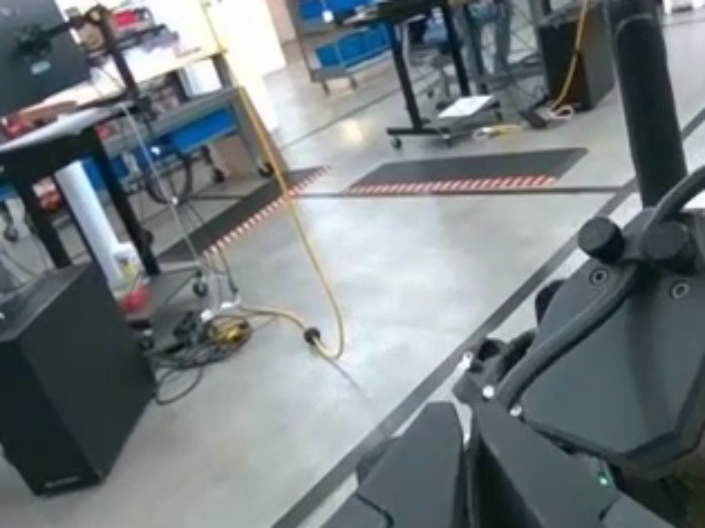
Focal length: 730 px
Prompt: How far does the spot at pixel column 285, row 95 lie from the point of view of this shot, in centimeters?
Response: Approximately 631.4 centimeters.

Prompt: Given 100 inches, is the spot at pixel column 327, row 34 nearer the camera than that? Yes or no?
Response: no

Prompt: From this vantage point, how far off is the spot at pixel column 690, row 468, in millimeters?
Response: Estimated at 203 millimeters.

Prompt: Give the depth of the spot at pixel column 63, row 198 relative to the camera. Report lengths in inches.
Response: 143.8 inches or so.

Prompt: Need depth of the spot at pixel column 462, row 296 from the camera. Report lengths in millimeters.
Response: Close to 2757 millimeters.

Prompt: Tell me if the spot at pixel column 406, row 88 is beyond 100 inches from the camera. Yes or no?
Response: yes

